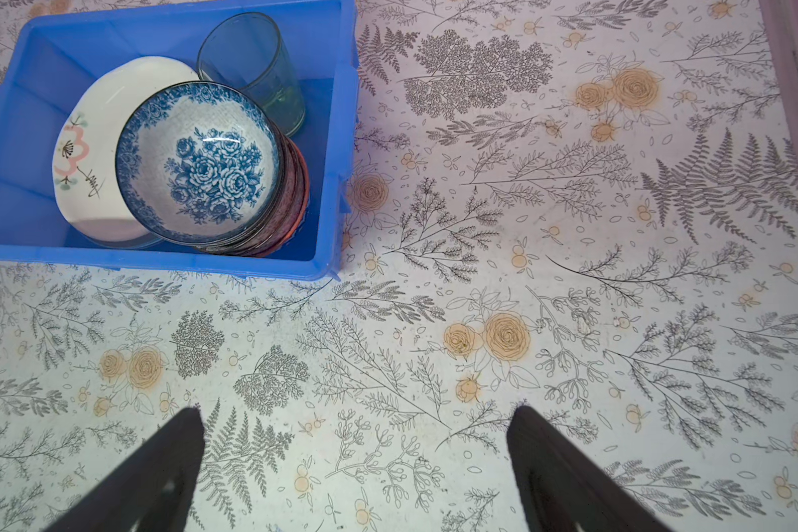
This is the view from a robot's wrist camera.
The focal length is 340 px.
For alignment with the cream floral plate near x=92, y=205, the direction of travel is left.
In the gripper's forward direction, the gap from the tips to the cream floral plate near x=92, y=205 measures 283 mm.
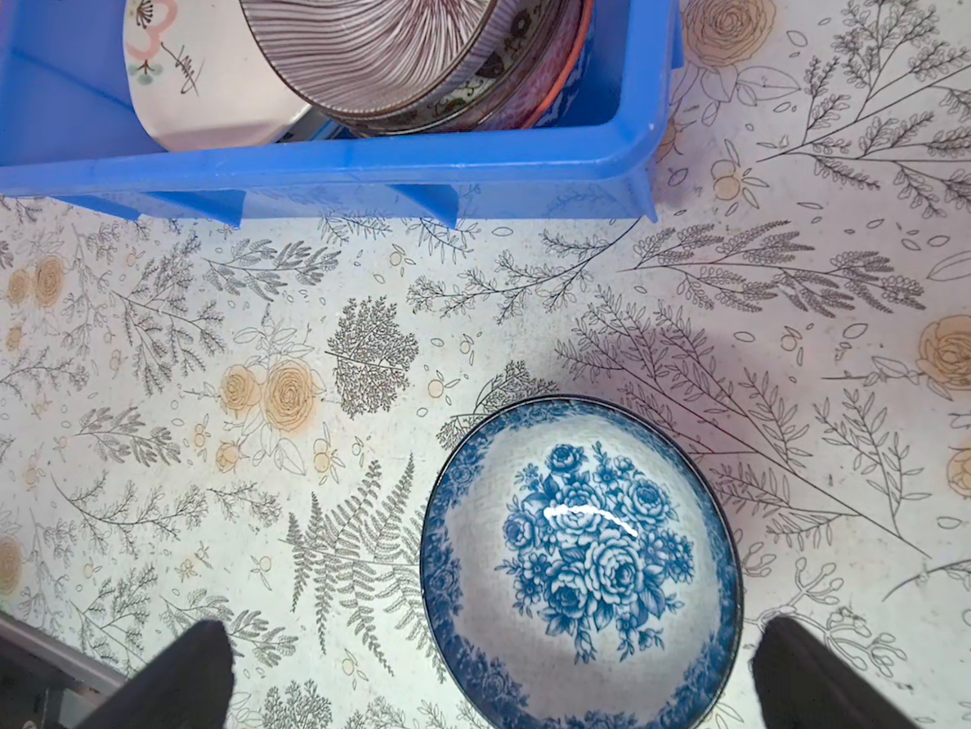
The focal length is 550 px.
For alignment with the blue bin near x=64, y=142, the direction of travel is left.
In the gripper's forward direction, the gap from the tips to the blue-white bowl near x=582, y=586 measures 104 mm.
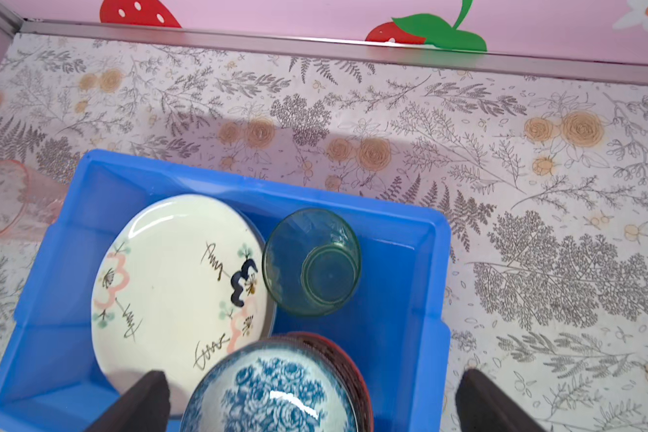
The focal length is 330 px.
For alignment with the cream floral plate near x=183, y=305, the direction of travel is left.
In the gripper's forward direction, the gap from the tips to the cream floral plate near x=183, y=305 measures 203 mm.
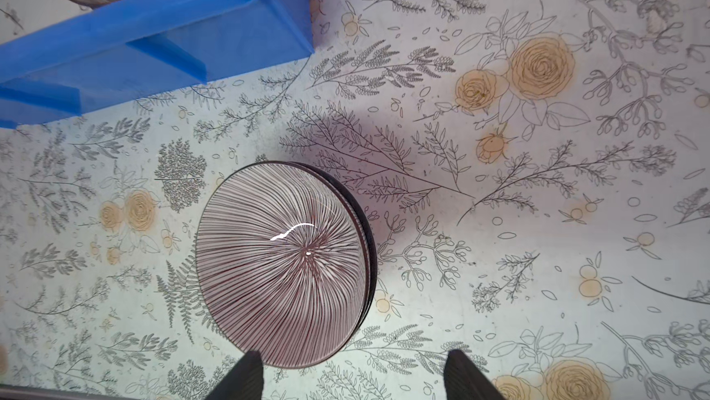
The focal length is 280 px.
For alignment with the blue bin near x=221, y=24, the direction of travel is left.
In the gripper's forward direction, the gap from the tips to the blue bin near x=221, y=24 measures 136 mm.
